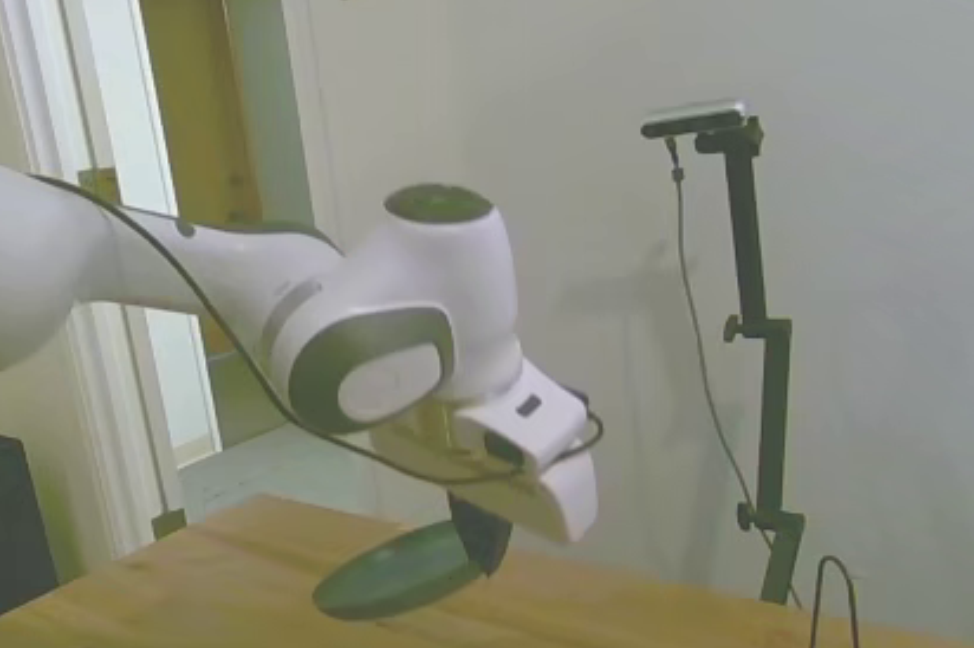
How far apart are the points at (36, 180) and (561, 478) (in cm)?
37.4
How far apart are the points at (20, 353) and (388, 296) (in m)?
0.21
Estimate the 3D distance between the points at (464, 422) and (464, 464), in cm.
7.5
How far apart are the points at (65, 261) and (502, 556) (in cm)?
46.0
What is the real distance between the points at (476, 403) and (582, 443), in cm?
8.3
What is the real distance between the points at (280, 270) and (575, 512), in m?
0.26
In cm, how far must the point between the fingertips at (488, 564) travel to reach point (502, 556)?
1.5
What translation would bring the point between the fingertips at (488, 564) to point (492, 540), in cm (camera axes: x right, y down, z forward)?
-0.1, -2.7, -4.6
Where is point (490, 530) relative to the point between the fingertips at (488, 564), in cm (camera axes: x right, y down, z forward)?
-0.3, -3.6, -5.2
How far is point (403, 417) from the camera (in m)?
0.72
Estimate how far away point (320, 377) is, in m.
0.55
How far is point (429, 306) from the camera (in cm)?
56.5
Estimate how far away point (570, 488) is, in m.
0.64
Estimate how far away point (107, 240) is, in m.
0.54
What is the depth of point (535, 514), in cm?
67.0
